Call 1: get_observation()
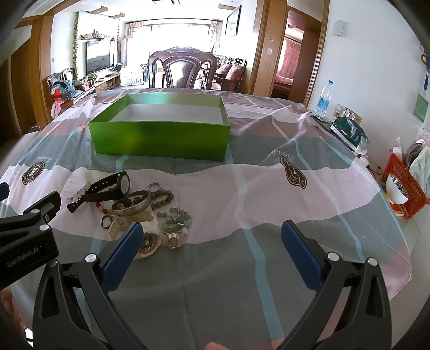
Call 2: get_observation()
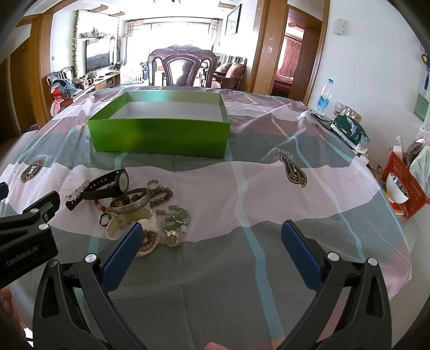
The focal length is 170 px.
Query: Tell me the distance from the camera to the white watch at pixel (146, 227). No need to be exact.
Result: approximately 6 inches
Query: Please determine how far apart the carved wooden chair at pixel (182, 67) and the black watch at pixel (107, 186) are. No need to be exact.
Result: approximately 39 inches
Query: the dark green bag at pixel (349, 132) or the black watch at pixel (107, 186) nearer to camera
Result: the black watch
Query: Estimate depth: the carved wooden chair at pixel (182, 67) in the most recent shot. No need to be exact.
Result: approximately 35 inches
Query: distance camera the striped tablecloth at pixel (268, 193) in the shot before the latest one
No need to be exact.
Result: approximately 10 inches
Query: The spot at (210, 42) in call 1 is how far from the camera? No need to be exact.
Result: approximately 162 inches
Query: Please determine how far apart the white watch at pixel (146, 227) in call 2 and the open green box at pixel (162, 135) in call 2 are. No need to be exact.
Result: approximately 7 inches
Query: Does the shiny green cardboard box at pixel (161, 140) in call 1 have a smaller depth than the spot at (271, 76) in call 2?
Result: yes
